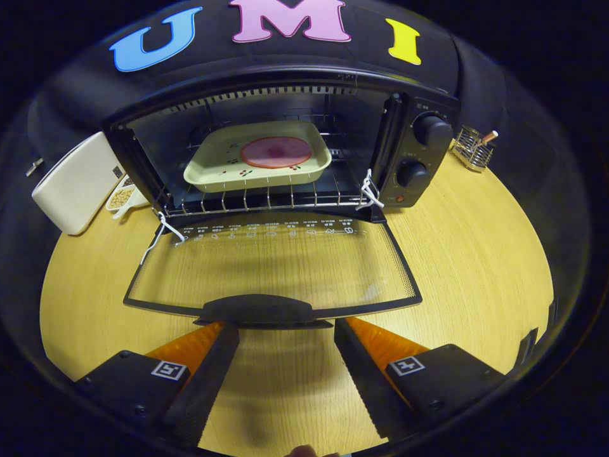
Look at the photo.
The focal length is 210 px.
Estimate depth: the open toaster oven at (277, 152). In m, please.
It's 0.235 m away.
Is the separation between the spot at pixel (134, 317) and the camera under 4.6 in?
no
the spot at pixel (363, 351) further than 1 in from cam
yes
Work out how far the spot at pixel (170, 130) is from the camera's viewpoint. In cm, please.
About 20.7 cm.
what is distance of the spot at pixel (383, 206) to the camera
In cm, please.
Its depth is about 22.9 cm.
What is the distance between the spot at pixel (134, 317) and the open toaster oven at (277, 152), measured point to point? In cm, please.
They're about 29.8 cm apart.
